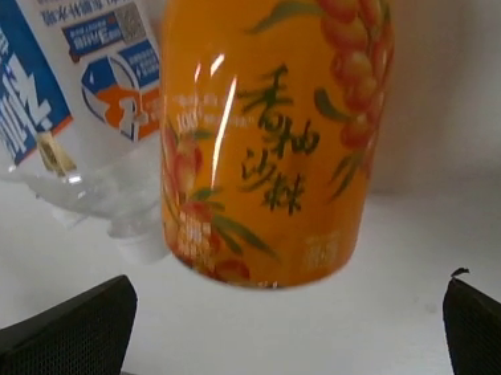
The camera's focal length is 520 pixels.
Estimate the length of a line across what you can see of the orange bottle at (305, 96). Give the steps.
Real size: about 5.7 cm
Edges: (163, 96), (385, 96)
Apparent size = 385 - 163 = 222 px
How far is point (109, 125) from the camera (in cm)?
19.4
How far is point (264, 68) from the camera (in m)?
0.117
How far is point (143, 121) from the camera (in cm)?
20.4
